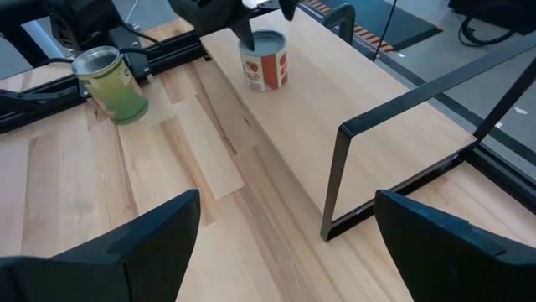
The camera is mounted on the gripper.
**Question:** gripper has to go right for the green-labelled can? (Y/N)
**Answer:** N

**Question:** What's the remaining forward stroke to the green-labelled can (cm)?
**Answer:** 29.8

